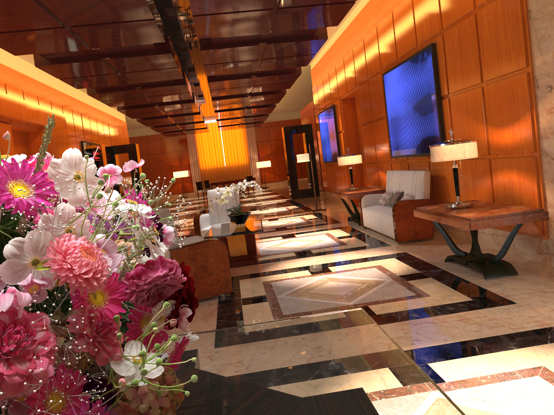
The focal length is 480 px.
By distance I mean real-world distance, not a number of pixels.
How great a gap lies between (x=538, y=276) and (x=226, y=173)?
23.9m

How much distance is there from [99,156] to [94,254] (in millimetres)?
15699

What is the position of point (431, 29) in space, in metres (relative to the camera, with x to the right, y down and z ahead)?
(2.02, -2.08, 6.28)

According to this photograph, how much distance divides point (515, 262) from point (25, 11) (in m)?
5.87

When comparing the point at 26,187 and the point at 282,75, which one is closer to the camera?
the point at 26,187

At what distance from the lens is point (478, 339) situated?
3071mm

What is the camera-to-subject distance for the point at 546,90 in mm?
4294

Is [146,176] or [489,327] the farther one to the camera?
[146,176]

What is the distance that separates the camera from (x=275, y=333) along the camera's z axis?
149cm

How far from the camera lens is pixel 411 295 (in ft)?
13.6

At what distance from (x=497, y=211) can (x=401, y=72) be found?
362 cm

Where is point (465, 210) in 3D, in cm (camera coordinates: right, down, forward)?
(183, 21, 464)

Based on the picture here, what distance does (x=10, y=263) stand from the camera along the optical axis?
606 mm

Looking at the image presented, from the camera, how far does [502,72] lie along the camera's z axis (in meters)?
4.84

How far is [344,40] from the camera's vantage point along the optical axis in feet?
34.5

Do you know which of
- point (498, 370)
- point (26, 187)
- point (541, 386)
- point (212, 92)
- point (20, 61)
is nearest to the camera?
point (26, 187)

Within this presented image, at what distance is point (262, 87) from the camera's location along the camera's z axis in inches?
490

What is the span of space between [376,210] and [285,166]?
2070 centimetres

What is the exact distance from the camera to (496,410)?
224 centimetres

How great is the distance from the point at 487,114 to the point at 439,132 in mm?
1093

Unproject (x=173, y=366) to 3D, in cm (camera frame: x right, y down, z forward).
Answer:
(-17, 30, 80)

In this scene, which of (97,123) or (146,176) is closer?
(97,123)

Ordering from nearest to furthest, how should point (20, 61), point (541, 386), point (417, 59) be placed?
1. point (541, 386)
2. point (417, 59)
3. point (20, 61)
